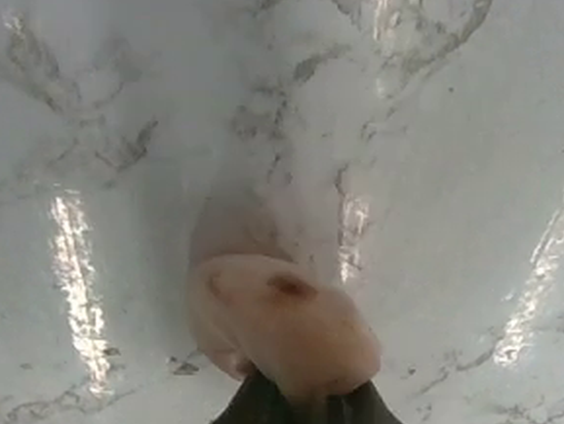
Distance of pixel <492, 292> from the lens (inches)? 5.7
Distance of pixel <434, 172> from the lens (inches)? 4.9
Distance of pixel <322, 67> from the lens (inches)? 4.3
